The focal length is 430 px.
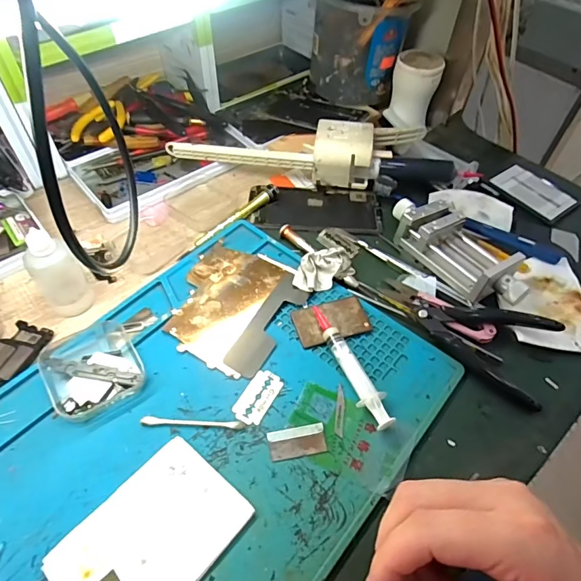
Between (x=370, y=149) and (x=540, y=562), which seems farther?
(x=370, y=149)

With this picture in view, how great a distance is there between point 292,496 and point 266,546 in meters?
0.032

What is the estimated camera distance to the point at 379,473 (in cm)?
29.0

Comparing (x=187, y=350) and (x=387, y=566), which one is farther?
(x=187, y=350)

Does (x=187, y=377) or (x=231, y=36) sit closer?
(x=187, y=377)

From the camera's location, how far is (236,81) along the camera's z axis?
1.979 ft

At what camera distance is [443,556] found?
0.189 meters

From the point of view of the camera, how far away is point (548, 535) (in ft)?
0.600

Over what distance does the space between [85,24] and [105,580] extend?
0.441 metres

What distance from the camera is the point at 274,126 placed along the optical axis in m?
0.535

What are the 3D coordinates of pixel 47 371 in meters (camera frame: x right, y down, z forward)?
(-0.175, 0.058, 0.313)

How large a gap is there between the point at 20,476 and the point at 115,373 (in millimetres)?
84

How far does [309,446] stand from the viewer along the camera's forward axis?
0.978ft

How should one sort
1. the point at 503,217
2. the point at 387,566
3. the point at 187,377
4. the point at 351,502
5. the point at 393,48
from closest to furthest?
the point at 387,566 → the point at 351,502 → the point at 187,377 → the point at 503,217 → the point at 393,48

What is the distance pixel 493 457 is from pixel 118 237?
371 millimetres

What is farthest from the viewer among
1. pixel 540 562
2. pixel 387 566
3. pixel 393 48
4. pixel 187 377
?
pixel 393 48

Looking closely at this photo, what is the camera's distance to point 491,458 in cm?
30.2

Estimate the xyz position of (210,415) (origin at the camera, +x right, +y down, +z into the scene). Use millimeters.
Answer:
(-57, 89, 311)

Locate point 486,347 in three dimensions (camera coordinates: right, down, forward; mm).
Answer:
(157, 46, 349)

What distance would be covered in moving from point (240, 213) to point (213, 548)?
0.288m

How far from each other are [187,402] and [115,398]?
0.052 meters

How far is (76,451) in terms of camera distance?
0.292 m

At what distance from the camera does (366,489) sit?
283 mm
